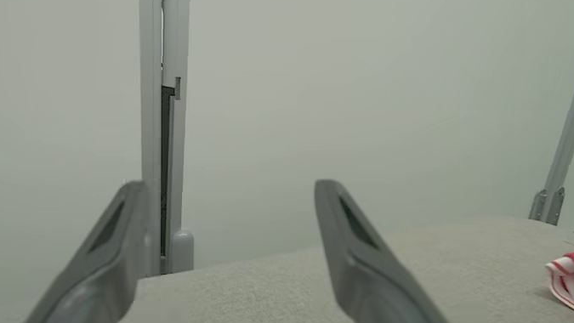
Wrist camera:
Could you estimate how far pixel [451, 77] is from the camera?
about 87.5 centimeters
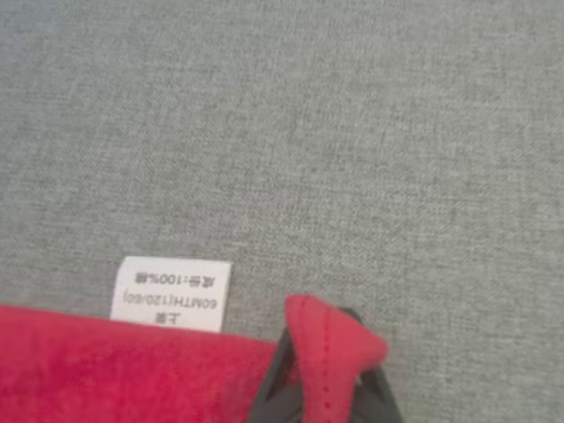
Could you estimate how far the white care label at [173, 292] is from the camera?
about 11.0 centimeters
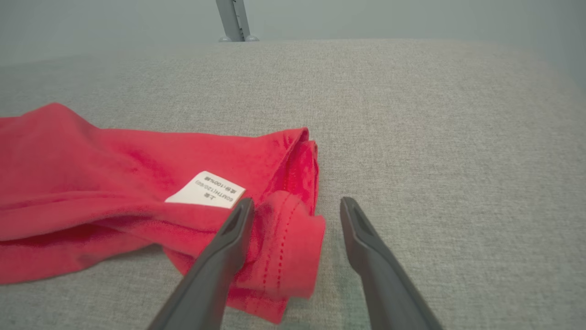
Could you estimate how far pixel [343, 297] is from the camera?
about 11.0 centimeters
